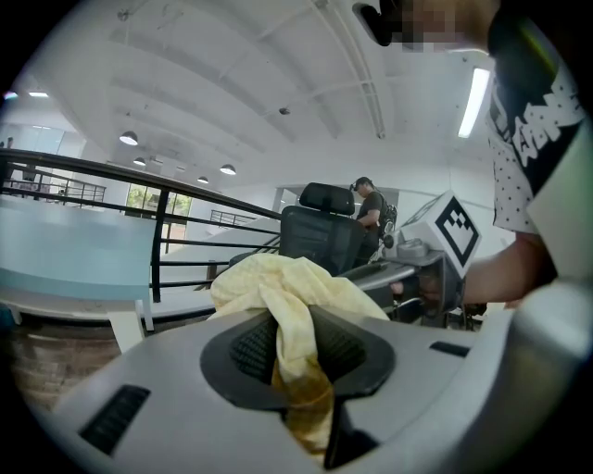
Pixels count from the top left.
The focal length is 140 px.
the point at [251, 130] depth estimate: 3.6 metres.
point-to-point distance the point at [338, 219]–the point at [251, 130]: 4.5 metres.
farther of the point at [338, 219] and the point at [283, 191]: The point at [283, 191].
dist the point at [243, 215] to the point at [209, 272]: 3.3 metres.
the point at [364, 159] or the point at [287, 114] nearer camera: The point at [287, 114].
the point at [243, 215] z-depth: 5.3 metres.
